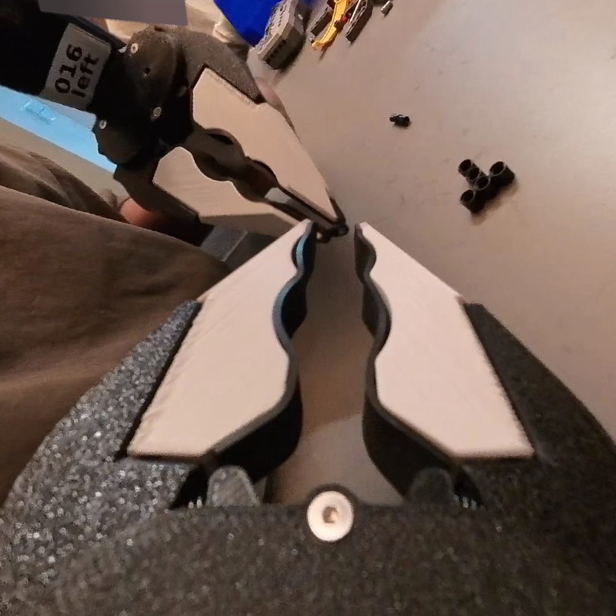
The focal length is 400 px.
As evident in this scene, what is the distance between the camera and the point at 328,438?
0.637 feet

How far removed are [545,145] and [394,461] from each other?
142 millimetres

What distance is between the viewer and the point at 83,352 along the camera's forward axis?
241mm

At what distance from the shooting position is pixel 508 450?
0.064 meters

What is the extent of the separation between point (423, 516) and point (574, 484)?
26 mm

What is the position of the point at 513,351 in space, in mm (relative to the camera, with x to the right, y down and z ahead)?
(43, 9, 80)

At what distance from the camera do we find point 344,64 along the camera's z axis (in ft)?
1.105

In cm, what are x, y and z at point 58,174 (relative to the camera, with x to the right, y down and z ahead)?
(-22.6, -12.5, 37.2)

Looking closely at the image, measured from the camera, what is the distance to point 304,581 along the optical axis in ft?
0.165

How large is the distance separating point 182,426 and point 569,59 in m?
0.198

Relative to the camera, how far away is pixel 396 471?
79 mm

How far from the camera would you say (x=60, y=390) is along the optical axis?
21.8cm

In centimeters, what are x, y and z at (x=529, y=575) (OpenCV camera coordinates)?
(2.7, 3.1, 4.9)

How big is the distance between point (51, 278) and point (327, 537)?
25.9cm

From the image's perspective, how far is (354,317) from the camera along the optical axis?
0.208m

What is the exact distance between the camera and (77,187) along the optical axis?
0.377m
